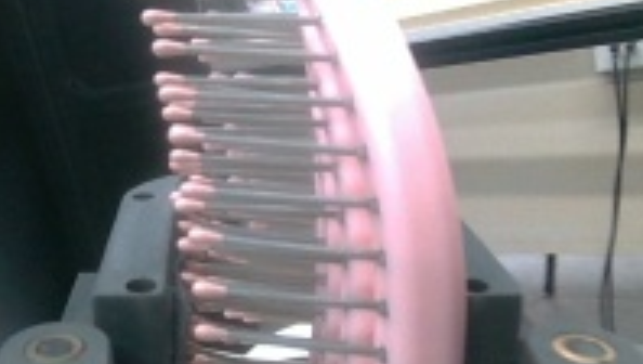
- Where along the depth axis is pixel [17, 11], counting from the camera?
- approx. 4.2 feet
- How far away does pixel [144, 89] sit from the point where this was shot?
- approx. 4.1 feet
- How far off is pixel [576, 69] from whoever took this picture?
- approx. 4.1 feet
